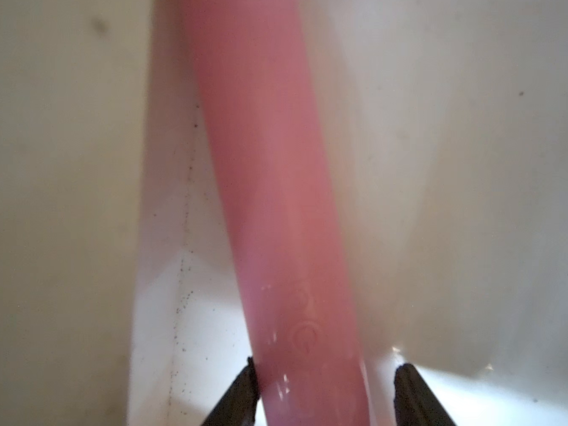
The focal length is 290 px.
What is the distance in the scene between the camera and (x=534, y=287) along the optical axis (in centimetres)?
8.1

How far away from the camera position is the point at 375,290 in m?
0.105

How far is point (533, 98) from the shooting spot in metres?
0.072

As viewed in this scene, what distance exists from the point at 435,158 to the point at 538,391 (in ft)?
0.272

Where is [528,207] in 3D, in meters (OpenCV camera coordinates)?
(0.075, -0.001, 0.078)

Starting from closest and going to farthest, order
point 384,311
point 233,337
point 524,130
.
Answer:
point 524,130, point 384,311, point 233,337

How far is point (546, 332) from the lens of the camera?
82 millimetres

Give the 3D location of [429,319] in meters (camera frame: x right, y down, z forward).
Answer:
(0.054, 0.037, 0.099)

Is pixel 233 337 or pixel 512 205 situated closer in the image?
pixel 512 205

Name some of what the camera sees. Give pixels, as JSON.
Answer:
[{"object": "pink microphone", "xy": [274, 225]}]

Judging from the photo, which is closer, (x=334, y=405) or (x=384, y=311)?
(x=334, y=405)

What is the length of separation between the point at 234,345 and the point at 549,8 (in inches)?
5.97

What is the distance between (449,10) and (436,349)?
0.343 feet

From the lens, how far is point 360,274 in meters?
0.106

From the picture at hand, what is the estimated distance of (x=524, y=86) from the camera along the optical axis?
7.3cm

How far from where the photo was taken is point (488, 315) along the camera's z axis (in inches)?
3.52

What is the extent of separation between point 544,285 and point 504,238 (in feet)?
0.061

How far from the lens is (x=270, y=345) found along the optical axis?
8.6 centimetres
